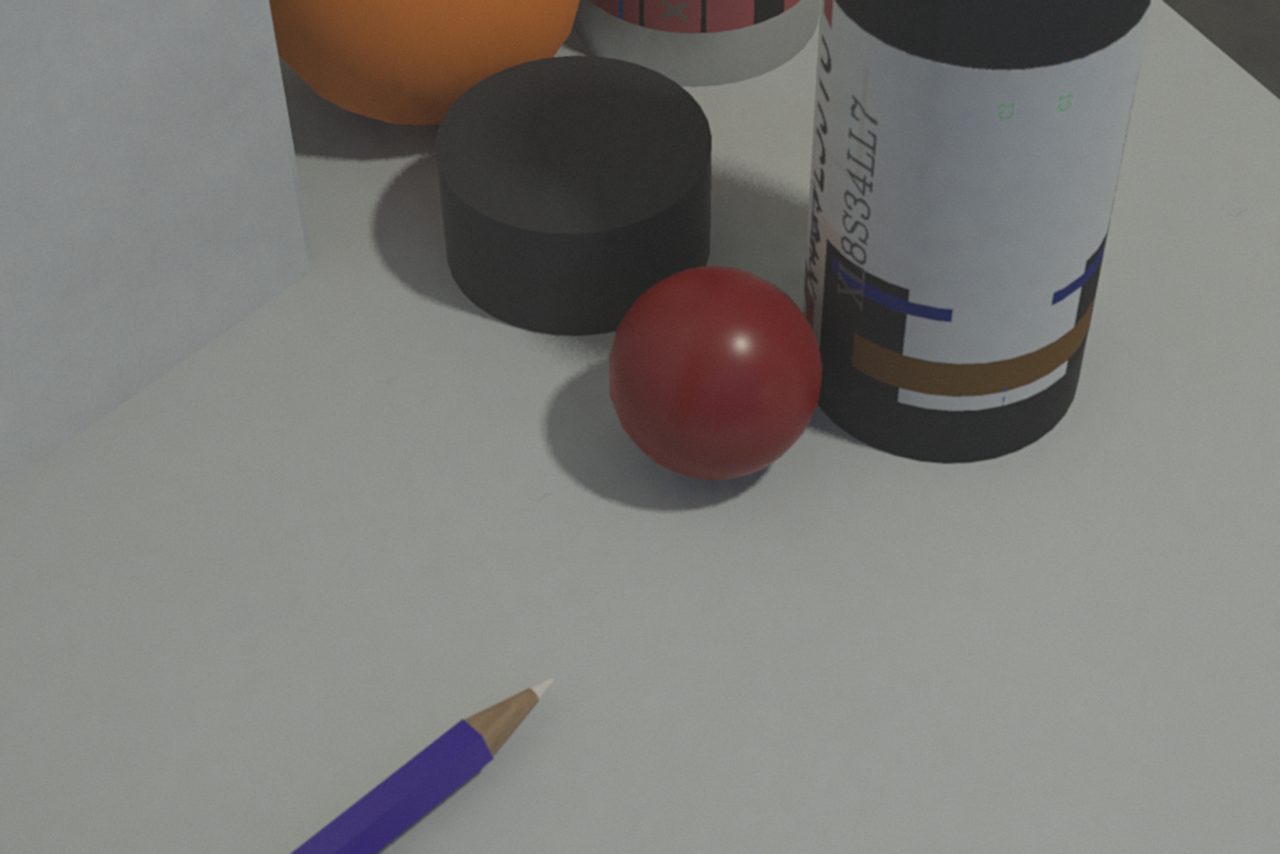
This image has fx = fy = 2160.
Query: The spot at [71, 725] and the spot at [543, 332]: which one is nearer to the camera?
Result: The spot at [71, 725] is closer to the camera.
Query: The ball at [714, 373] and the spot at [414, 83]: which one is nearer to the camera?
Result: The ball at [714, 373] is closer to the camera.
Query: Q: distance between the cap at [573, 191] and the ball at [714, 373] in cm? No need to be exact.
Result: ~6cm
Query: At what distance from the camera does the cap at [573, 191] appear in cm? No need to be exact.
Result: 43cm, roughly.
